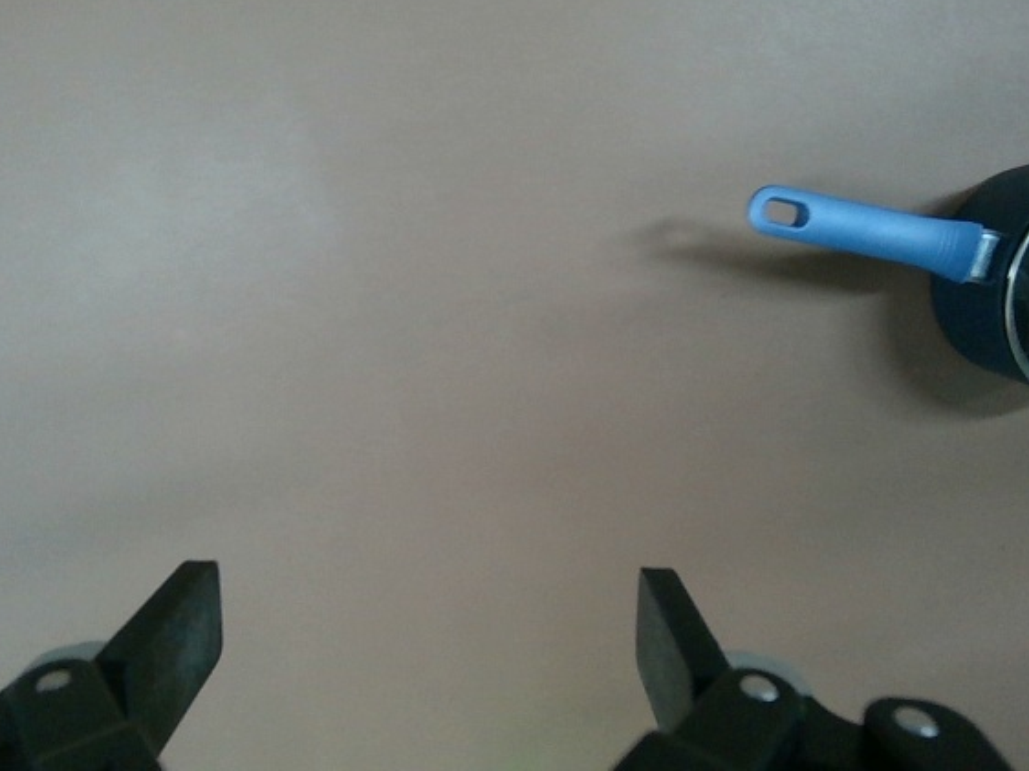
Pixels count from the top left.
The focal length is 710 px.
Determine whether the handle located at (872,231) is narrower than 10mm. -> no
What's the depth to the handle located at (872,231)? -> around 42.5cm
